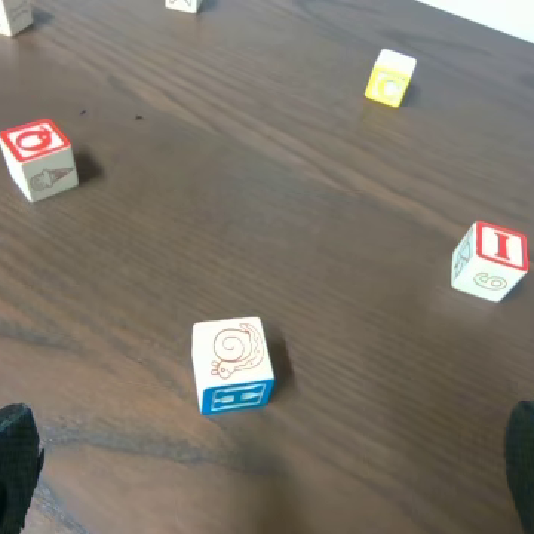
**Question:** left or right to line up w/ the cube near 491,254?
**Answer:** Right.

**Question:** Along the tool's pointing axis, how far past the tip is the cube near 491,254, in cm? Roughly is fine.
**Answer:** 17 cm.

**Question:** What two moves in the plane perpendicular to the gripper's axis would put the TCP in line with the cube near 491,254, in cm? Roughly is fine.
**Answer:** Right 12 cm, then down 3 cm.

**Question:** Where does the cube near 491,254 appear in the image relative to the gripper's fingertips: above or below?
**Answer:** Above.

